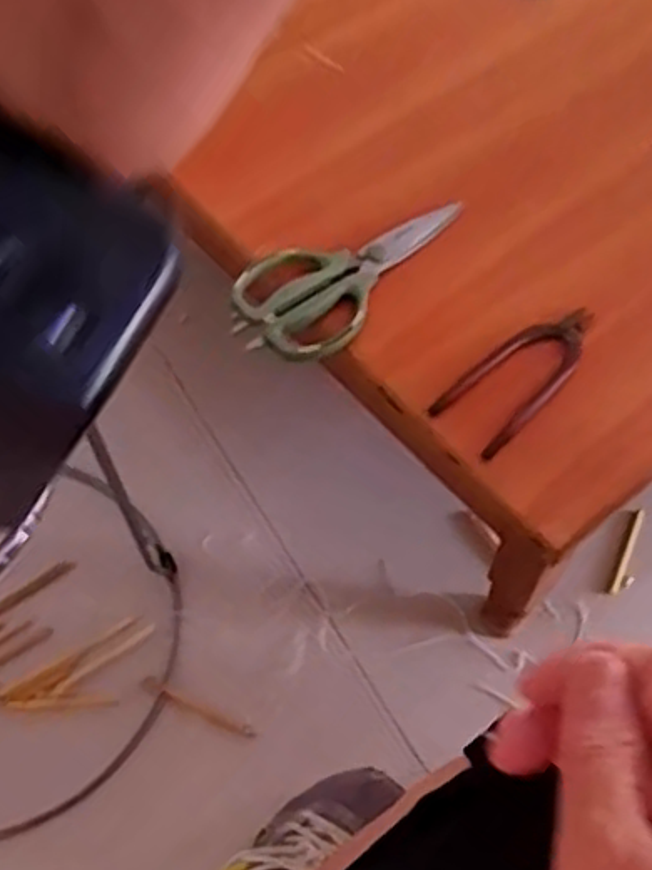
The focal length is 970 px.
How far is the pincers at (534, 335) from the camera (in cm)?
69.3
